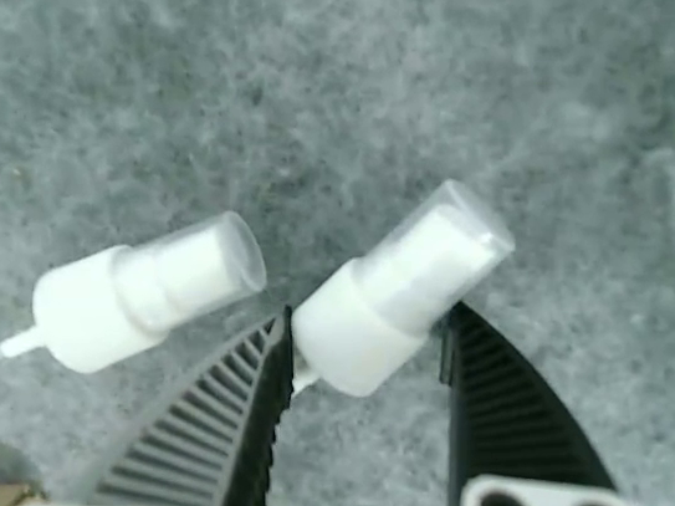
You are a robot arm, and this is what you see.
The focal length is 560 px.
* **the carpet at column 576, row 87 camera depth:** 12.0 centimetres
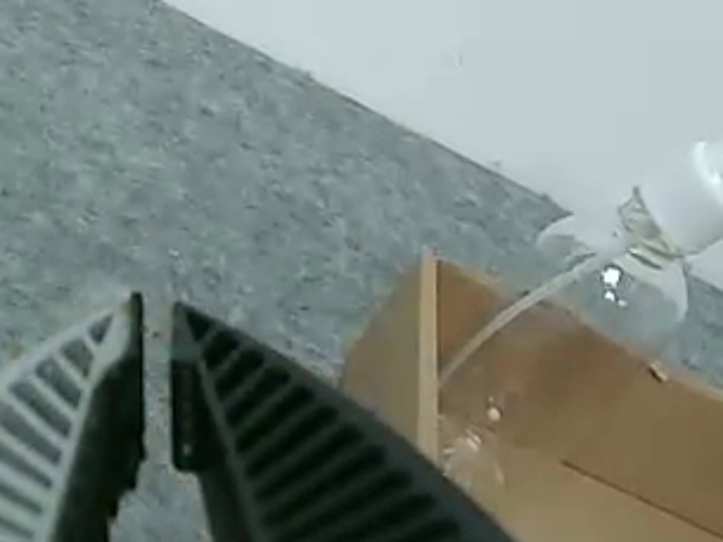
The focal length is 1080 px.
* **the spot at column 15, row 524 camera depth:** 9.3 centimetres
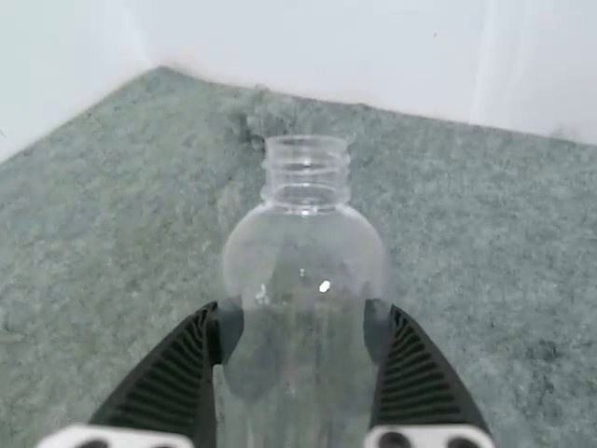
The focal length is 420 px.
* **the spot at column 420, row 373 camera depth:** 9.4 centimetres
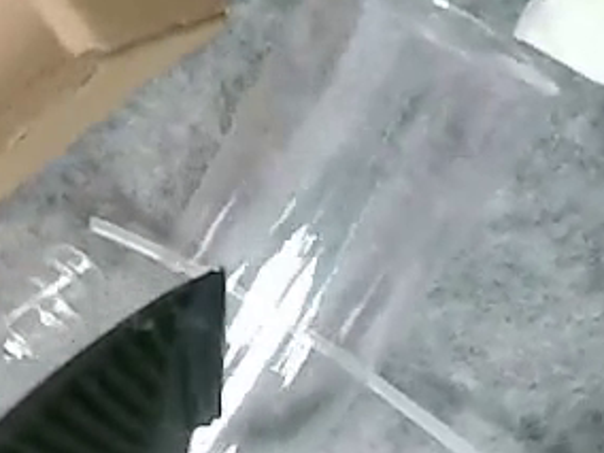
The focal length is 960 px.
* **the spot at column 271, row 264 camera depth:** 19.4 centimetres
